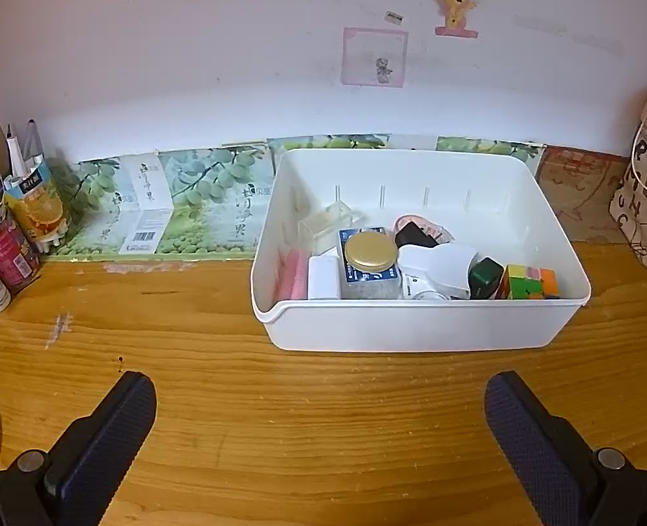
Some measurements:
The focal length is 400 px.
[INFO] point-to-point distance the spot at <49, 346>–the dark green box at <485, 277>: 500 millimetres.
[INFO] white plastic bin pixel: <419, 327>
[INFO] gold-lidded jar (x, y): <371, 253>
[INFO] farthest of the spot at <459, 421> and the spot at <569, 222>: The spot at <569, 222>.
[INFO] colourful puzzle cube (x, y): <529, 282>
